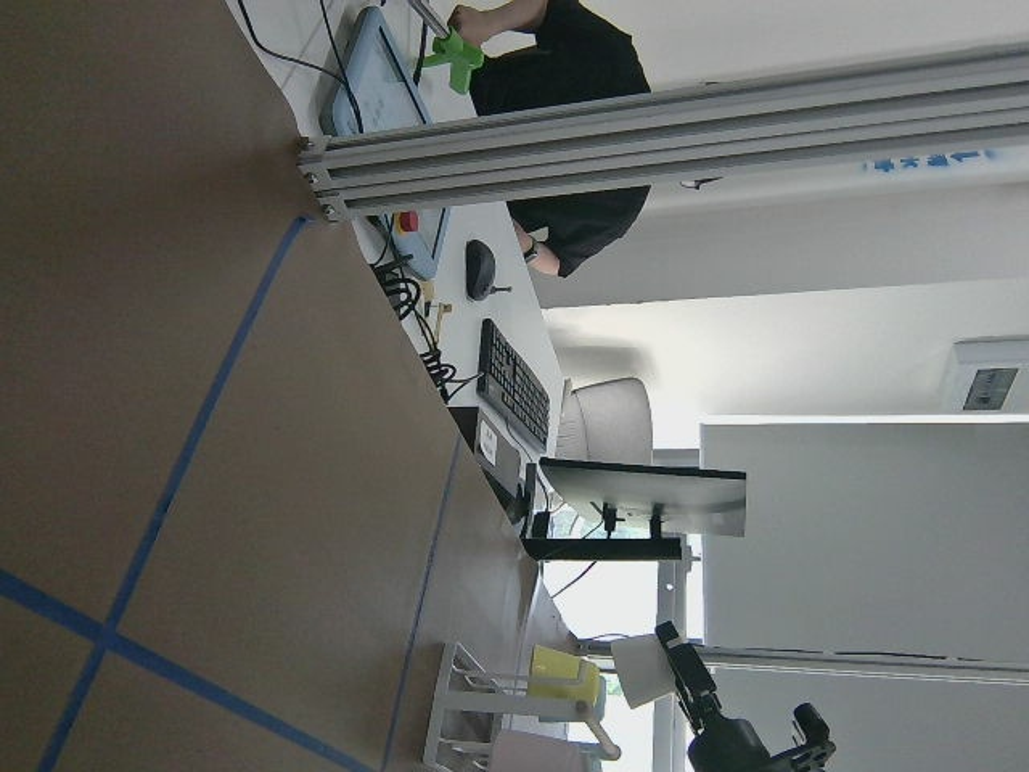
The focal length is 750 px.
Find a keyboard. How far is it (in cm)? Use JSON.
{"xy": [508, 385], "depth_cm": 143.6}
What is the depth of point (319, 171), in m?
0.60
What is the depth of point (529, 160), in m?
0.56
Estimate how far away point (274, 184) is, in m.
0.58
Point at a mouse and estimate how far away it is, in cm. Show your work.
Location: (479, 264)
Edges: (466, 247), (489, 293)
Size in pixels = √((489 - 466)² + (293 - 247)²) = 51 px
Real size ≈ 8.9 cm
Depth = focal length × real size / size in pixels = 750 × 8.9 / 51 = 130.9 cm
